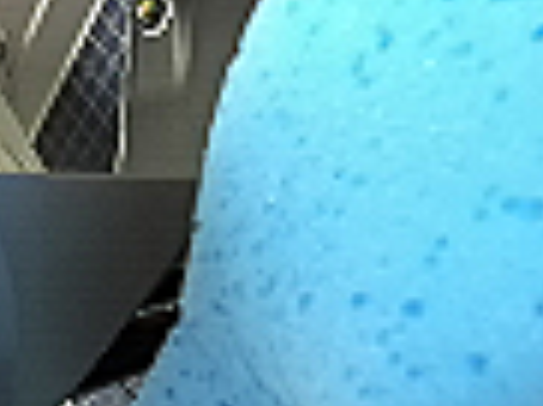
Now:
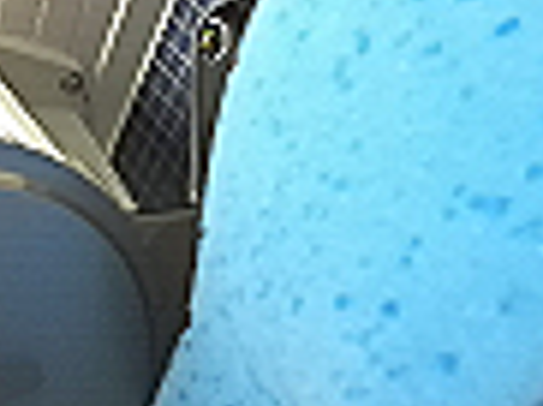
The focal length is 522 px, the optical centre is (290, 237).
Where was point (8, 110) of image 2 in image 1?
out of view
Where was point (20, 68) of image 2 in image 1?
out of view
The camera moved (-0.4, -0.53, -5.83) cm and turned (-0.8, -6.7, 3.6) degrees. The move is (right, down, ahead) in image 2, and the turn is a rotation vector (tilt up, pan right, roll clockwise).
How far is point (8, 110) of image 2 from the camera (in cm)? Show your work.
Same point in image 1: out of view, so can't triangulate
Depth by eye: about 80.2 cm
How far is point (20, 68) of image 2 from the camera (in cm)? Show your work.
Same point in image 1: out of view, so can't triangulate
Depth by eye: about 96.9 cm
